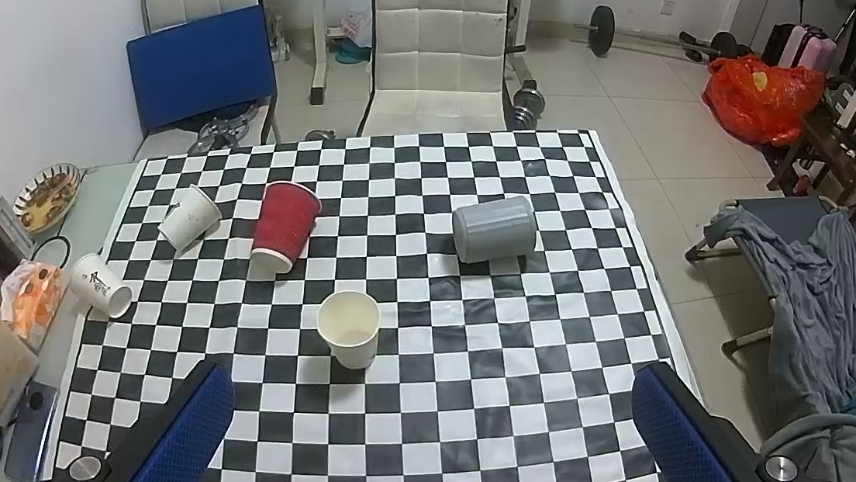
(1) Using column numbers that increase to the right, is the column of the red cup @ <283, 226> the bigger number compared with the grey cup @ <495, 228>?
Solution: no
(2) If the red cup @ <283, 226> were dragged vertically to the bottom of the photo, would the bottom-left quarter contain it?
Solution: yes
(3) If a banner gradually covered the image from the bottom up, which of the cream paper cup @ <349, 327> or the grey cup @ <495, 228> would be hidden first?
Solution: the cream paper cup
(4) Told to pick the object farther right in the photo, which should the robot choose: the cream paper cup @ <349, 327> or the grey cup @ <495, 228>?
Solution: the grey cup
